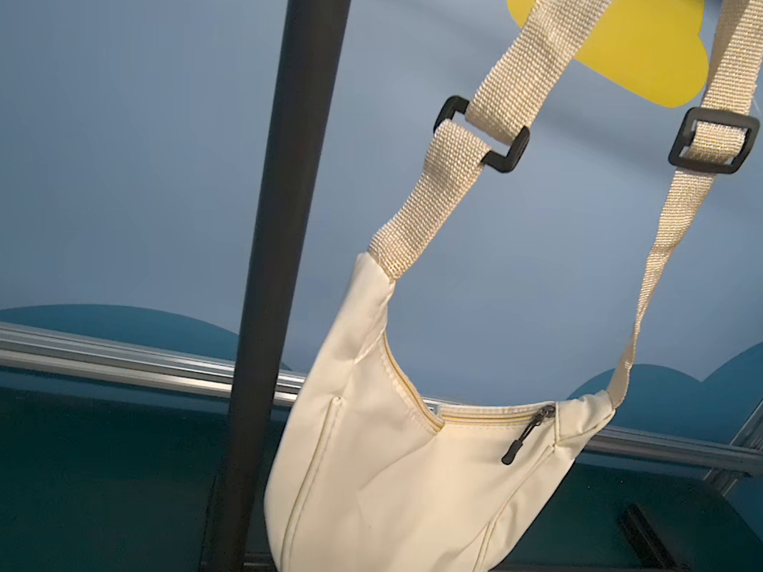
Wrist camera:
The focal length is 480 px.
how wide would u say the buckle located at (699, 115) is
0.034 metres, roughly.
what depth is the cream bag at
The cream bag sits about 0.300 metres away.
